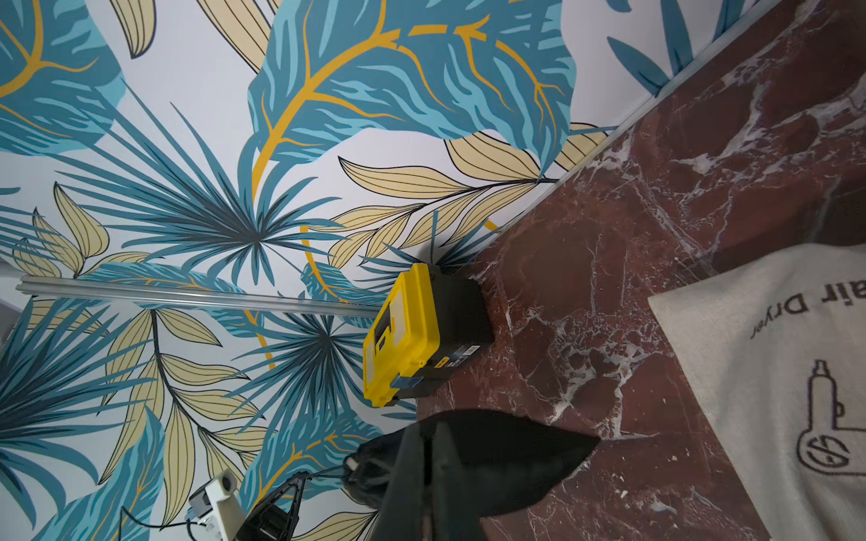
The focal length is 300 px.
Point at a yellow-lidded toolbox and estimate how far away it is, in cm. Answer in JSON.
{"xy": [431, 329], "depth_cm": 53.1}
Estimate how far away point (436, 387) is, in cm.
76.9
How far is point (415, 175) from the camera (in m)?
0.504
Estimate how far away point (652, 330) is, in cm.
34.5
